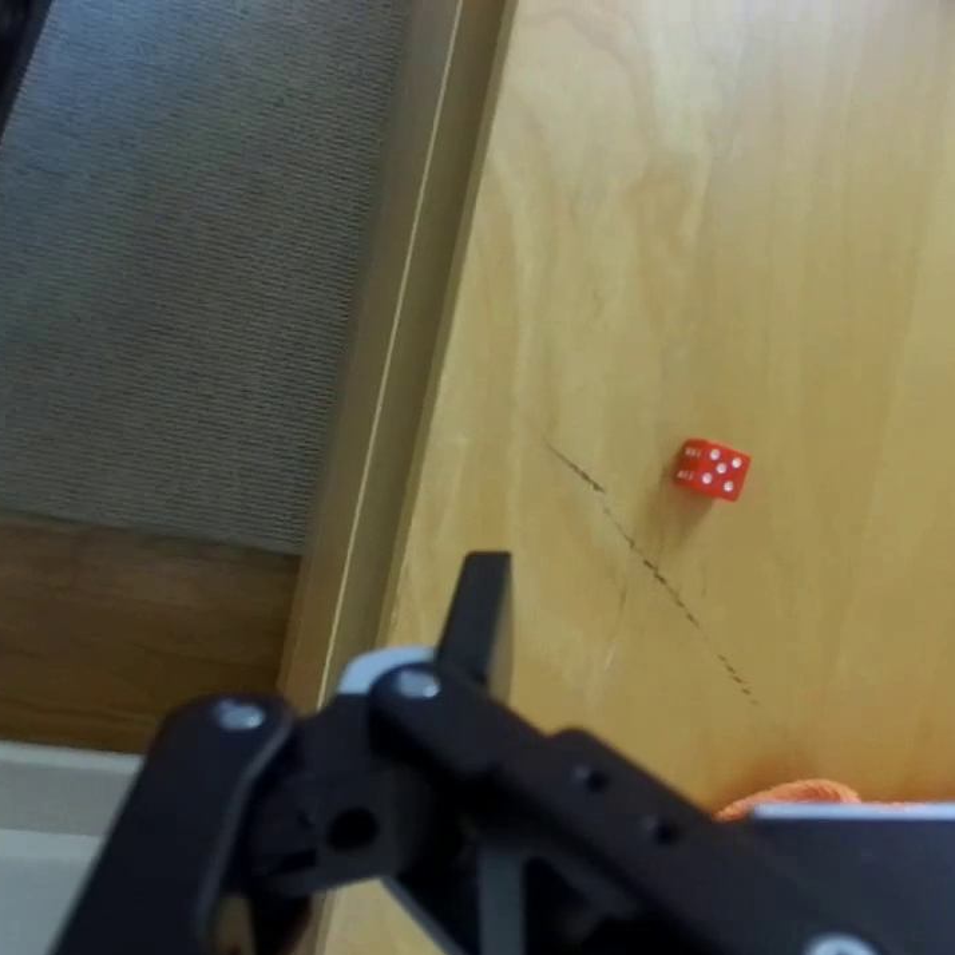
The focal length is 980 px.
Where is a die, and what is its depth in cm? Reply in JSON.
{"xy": [714, 471], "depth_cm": 29.1}
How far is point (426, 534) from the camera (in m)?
0.281
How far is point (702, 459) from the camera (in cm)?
29.0
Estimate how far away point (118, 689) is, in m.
1.030
